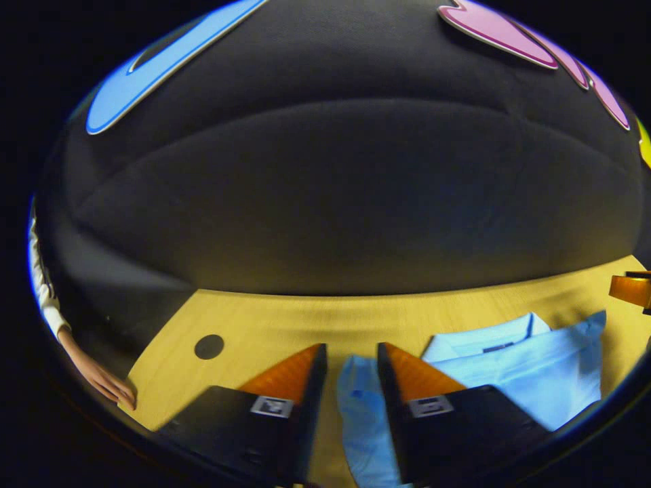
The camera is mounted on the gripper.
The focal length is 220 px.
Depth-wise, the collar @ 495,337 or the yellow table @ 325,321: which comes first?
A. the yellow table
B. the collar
B
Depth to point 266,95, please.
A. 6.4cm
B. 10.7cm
B
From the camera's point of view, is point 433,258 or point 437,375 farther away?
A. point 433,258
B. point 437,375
A
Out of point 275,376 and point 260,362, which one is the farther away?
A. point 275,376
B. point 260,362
B
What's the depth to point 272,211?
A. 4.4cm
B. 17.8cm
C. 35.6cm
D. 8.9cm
B
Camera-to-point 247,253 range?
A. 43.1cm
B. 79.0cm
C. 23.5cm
C
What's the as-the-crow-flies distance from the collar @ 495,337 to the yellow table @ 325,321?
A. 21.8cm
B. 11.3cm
A
